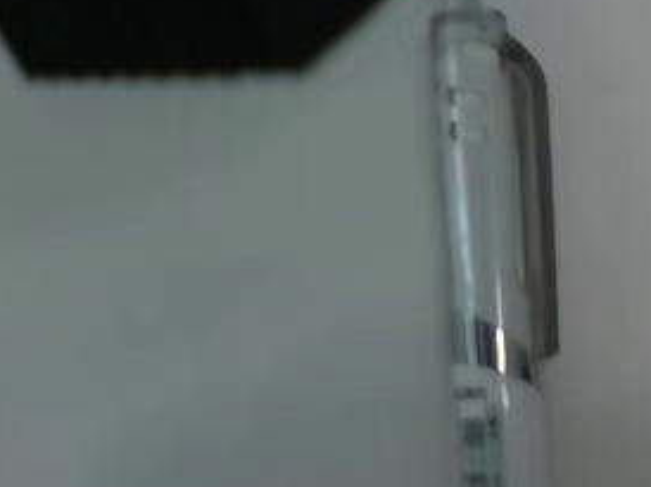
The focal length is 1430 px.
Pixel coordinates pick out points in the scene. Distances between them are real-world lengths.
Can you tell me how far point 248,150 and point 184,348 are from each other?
0.097 feet

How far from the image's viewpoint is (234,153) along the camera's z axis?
0.672 ft

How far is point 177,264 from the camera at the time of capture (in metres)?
0.203

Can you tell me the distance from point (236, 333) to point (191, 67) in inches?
1.49

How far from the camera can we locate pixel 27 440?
0.655ft

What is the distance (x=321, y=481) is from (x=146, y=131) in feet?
0.181

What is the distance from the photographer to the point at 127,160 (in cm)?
20.5

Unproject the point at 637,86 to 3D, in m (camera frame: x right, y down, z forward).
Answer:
(0.044, -0.022, 0.205)

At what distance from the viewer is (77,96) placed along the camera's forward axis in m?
0.207

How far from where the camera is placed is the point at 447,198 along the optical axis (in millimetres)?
203

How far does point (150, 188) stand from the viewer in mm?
204

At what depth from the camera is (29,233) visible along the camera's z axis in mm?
204

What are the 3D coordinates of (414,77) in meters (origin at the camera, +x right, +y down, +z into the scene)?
(0.013, -0.024, 0.206)

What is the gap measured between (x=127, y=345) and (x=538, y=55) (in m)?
0.071

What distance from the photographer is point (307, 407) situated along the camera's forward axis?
20.0 cm

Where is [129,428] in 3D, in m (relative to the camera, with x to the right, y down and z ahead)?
(-0.027, 0.026, 0.200)

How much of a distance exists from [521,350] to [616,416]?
16 mm
